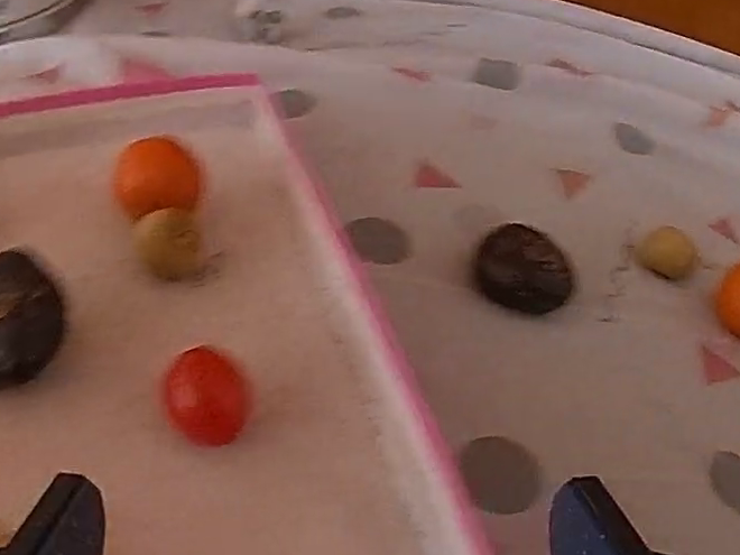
Towing the small pale fruit near (664,250) and the tomato near (203,387) away from the lens together, is the small pale fruit near (664,250) the trailing one?

no

If you traced a finger across the picture starting from its left side, would it hit the dark fruit near (9,306) after the tomato near (203,387)?

no

Which way could the small pale fruit near (664,250) slide in the image and risk hitting the dark fruit near (9,306), left or right?

left

Tap the tomato near (203,387) on its right side, camera view. Does the tomato near (203,387) end up closer or farther, relative to the small pale fruit near (664,250)?

farther

Trimming the picture strip by strip from its top, does the tomato near (203,387) survive longer than the small pale fruit near (664,250)?

yes

